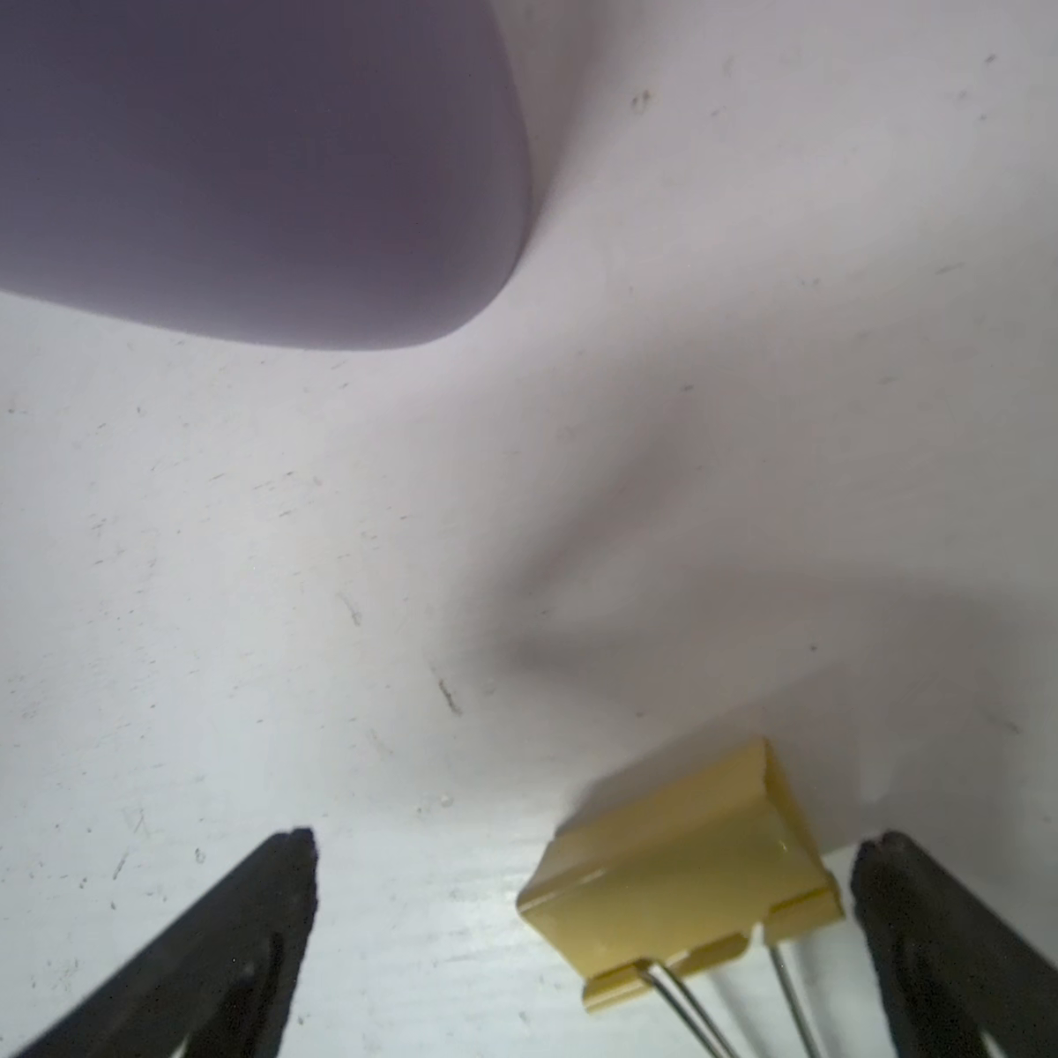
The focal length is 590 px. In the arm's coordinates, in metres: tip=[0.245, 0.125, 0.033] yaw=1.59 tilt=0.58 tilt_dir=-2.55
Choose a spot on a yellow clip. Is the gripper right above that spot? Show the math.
Yellow clip: at (658, 883)
Spot straight below the gripper: (621, 803)
Gap right in the picture ≈ 0.009 m
Gap up in the picture ≈ -0.008 m
Picture right, in the arm's axes = (cos(yaw), sin(yaw)) = (cos(1.59), sin(1.59)) = (-0.019, 1.000)
Picture up, in the arm's axes = (-sin(yaw), cos(yaw)) = (-1.000, -0.019)
Move = gap right × picture right + gap up × picture up = 0.009 × (-0.019, 1.000) + (-0.008) × (-1.000, -0.019) = (0.008, 0.009) m
Target = tip + move = (0.245, 0.125) + (0.008, 0.009) = (0.253, 0.134) m
Distance to move = √(0.008² + 0.009²) = 0.012 m
Lined up (within 0.02 m)? 0.012 < 0.02, so yes
